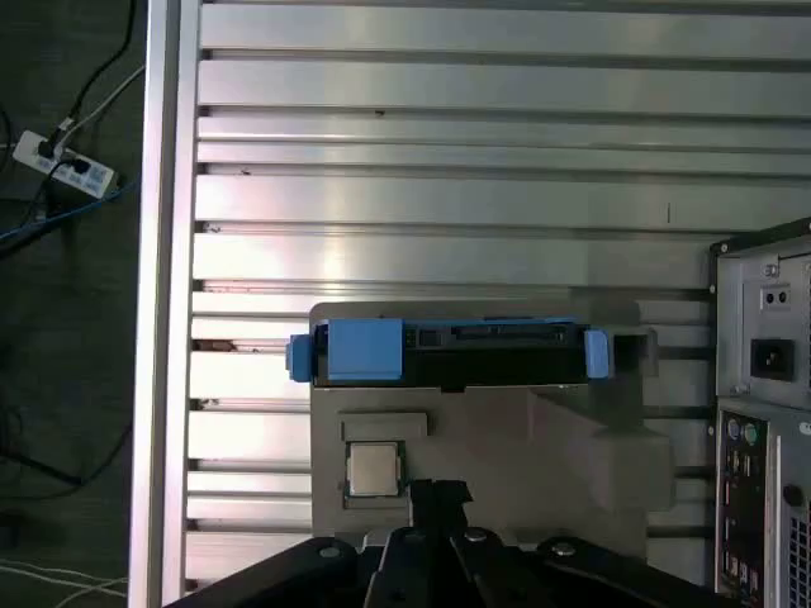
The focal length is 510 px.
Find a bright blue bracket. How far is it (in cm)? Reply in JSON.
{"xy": [365, 351], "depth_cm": 17.6}
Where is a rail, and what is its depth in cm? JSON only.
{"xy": [165, 316], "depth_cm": 34.1}
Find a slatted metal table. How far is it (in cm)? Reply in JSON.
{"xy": [445, 152], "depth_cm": 34.2}
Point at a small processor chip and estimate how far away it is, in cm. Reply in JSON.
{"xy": [373, 470], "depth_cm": 31.5}
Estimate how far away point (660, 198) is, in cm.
34.0
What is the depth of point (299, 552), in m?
0.105
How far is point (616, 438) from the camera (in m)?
0.191
